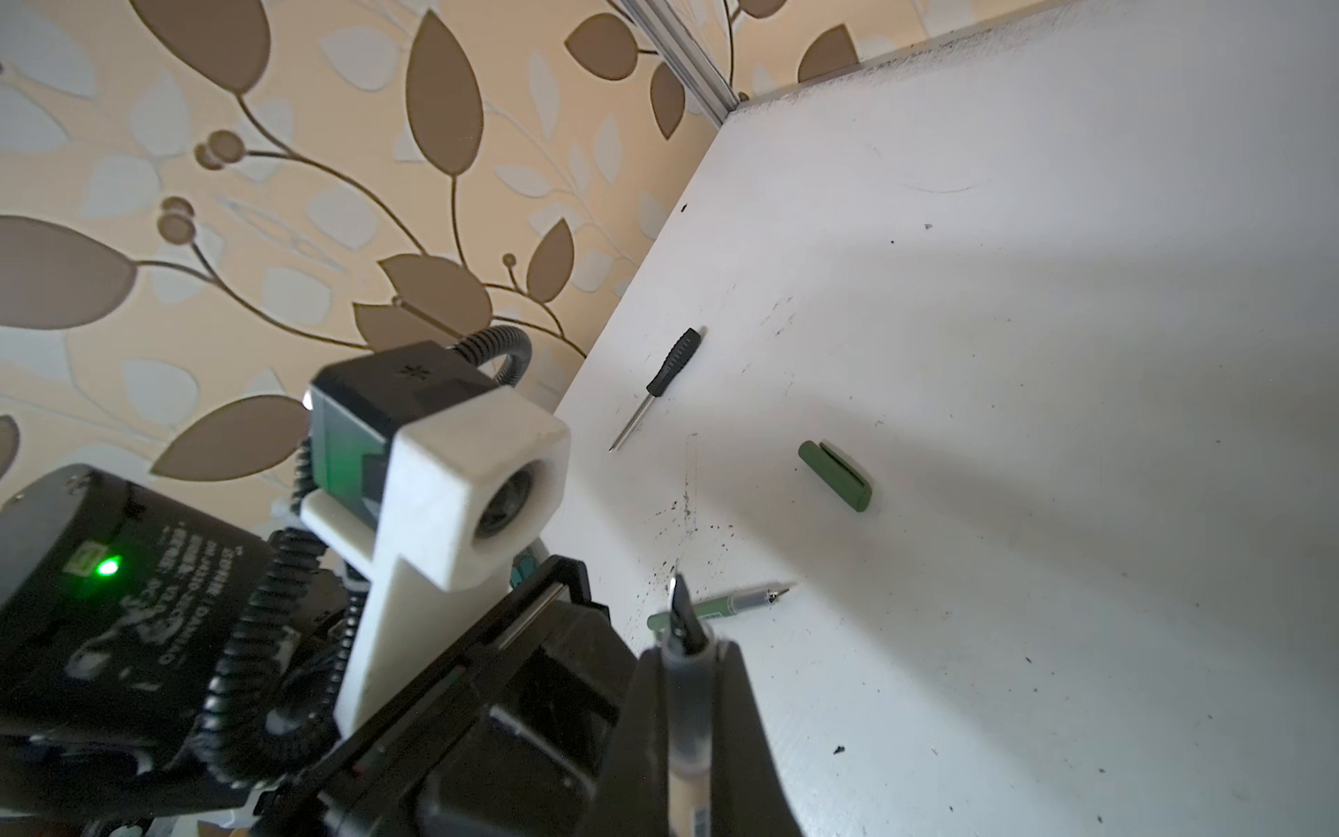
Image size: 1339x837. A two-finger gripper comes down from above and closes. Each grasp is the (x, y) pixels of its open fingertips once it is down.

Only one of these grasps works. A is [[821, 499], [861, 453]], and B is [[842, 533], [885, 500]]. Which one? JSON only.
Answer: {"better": "A", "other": "slips"}

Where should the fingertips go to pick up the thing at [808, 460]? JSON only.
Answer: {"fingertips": [[817, 499], [858, 448]]}

